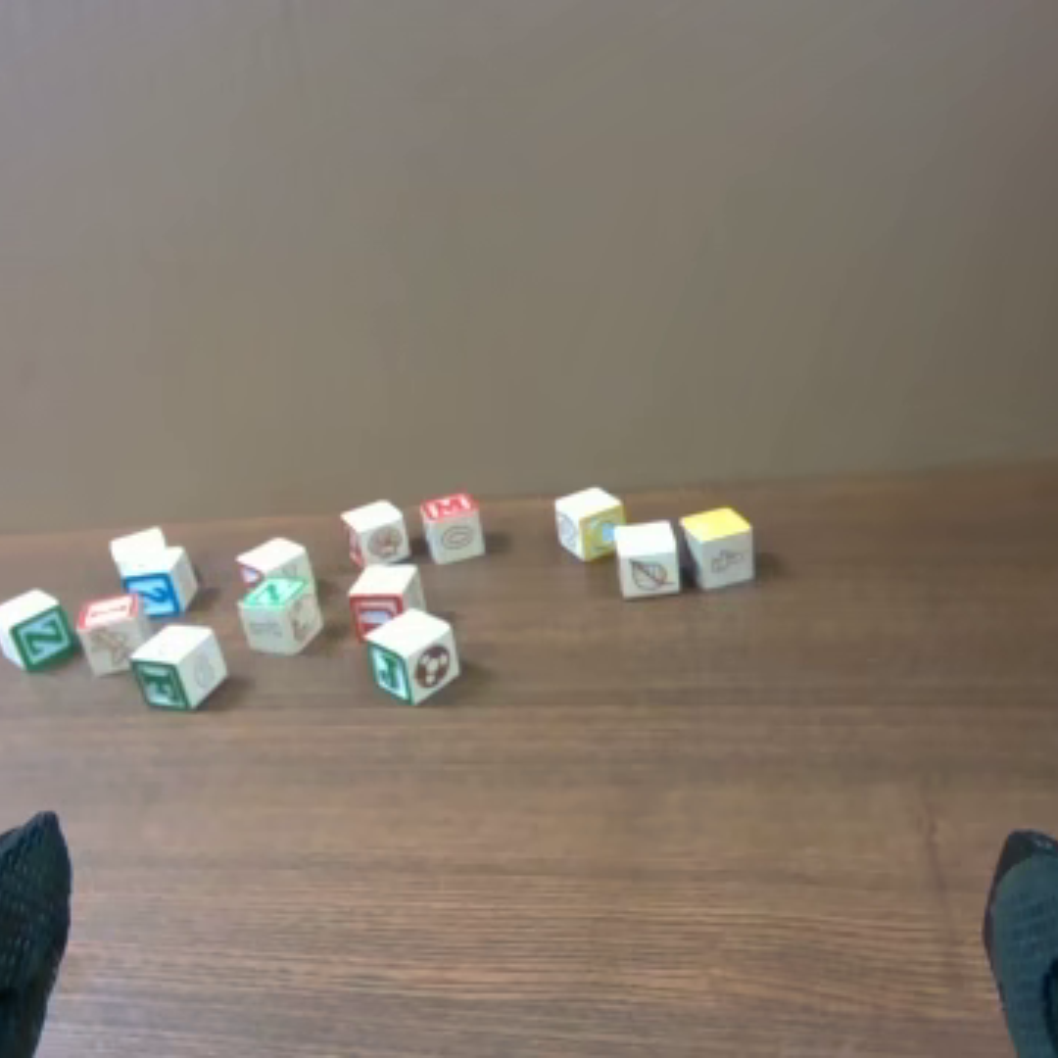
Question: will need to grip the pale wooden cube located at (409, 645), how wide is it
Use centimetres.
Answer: roughly 4.4 centimetres

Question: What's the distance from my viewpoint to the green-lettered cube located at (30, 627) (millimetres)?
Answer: roughly 521 millimetres

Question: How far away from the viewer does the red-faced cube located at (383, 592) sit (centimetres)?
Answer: roughly 48.9 centimetres

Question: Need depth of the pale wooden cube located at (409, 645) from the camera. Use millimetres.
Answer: roughly 442 millimetres

